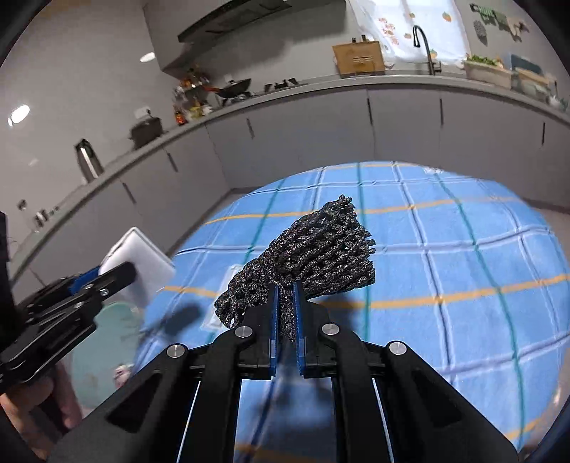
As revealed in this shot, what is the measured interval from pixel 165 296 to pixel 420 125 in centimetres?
134.3

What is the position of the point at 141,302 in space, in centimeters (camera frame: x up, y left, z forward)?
(-6.4, 13.0, 16.7)

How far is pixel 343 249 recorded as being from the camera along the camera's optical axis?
0.13 metres

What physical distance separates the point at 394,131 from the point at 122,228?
66.71 inches

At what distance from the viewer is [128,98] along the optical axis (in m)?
1.31

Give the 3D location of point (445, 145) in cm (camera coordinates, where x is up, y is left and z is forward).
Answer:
(50.3, -94.5, 92.7)

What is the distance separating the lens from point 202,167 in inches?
62.65

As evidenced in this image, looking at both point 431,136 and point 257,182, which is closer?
point 431,136

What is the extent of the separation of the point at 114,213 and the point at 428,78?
189.6 cm

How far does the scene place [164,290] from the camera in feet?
0.91

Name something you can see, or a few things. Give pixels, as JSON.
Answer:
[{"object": "black mesh scrubber", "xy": [314, 256]}]

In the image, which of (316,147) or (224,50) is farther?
(224,50)

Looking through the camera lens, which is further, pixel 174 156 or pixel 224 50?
pixel 224 50

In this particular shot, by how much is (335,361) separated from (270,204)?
339mm

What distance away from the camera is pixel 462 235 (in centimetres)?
21.0

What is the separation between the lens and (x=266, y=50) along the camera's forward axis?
1411 mm

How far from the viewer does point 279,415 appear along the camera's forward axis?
0.439 feet

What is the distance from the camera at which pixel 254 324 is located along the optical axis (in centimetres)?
8.4
